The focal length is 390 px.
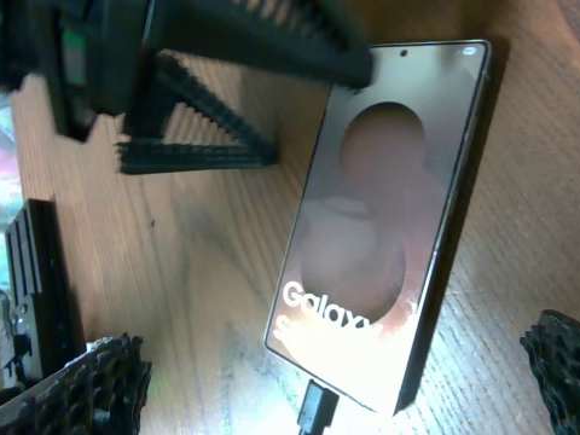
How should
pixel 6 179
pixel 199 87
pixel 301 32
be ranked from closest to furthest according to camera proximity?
1. pixel 301 32
2. pixel 199 87
3. pixel 6 179

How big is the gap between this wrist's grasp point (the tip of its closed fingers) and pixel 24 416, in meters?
0.058

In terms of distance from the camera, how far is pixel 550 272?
13.6 centimetres

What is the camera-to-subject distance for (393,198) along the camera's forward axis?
16.8cm

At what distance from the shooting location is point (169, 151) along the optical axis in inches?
7.97

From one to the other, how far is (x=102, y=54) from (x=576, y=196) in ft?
0.530

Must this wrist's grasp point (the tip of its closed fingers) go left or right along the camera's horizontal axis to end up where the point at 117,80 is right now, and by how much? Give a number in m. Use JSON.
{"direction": "left", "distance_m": 0.059}

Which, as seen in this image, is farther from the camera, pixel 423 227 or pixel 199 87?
pixel 199 87

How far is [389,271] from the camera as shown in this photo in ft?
0.545

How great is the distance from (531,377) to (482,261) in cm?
7.6

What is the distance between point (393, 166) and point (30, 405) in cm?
14.5

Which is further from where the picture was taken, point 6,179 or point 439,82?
point 6,179

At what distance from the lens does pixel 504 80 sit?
15.4cm

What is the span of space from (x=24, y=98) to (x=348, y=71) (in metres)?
0.518

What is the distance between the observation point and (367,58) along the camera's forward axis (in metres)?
0.132

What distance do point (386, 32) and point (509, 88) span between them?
0.070 m

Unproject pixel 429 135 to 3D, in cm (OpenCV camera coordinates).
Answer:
(5.9, -3.4, 16.0)

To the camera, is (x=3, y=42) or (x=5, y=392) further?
(x=5, y=392)

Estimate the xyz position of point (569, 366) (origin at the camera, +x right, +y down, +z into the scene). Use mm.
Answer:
(53, 29, 70)

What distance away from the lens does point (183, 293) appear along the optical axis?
265mm

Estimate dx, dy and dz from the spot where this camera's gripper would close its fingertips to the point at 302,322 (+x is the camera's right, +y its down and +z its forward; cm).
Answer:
(-0.1, 1.7, 9.8)

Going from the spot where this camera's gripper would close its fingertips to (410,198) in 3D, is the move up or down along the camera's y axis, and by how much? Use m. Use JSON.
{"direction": "up", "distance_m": 0.042}

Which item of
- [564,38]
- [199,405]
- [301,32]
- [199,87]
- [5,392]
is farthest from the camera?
[5,392]

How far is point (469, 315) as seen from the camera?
0.152m

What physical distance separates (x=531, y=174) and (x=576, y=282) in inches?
1.68

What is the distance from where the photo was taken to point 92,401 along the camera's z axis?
83mm

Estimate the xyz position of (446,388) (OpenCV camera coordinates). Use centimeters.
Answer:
(6.4, 6.9, 15.4)
